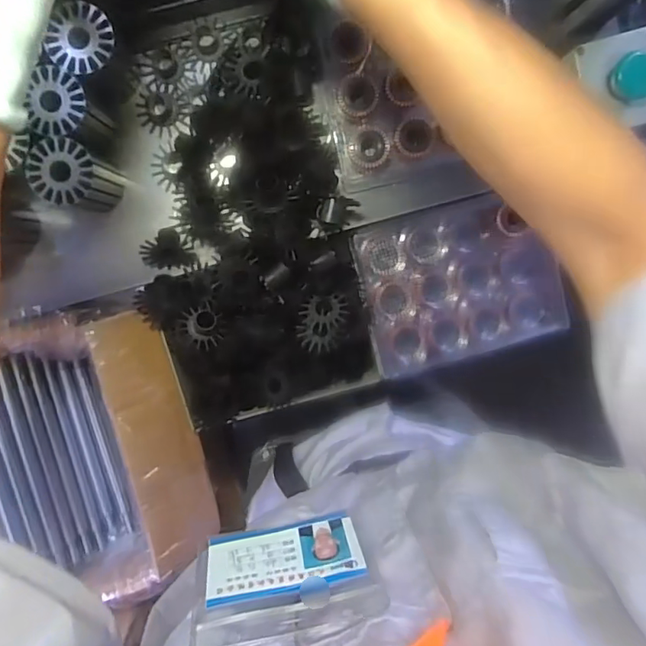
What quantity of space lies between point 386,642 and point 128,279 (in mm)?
397

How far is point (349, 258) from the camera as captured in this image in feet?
1.754

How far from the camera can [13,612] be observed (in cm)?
23.4

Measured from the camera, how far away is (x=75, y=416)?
61.7cm

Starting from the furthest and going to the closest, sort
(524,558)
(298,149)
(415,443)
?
(415,443), (298,149), (524,558)

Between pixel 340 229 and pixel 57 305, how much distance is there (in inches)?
11.03

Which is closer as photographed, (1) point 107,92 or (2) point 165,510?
(1) point 107,92

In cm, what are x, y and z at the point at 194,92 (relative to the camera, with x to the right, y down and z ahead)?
(-11.7, -20.9, 48.3)

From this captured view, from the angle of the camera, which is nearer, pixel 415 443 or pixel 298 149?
pixel 298 149

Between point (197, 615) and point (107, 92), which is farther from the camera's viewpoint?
point (107, 92)

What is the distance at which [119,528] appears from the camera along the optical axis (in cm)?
64.1

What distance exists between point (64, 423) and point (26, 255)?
8.11 inches

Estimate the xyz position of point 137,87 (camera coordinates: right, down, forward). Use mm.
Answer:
(-170, -217, 489)

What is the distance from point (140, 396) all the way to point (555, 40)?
0.566 metres

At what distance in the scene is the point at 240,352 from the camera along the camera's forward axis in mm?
541

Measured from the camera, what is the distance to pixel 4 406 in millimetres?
552

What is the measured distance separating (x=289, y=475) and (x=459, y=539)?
0.238m

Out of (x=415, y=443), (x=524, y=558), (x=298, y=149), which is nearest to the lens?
(x=524, y=558)

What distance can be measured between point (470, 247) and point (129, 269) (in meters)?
0.344

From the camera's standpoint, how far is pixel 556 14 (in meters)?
0.531

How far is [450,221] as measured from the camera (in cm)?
54.7

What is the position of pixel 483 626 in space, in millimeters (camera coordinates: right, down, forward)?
(73, 138, 242)

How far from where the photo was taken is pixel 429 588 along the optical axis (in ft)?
0.907
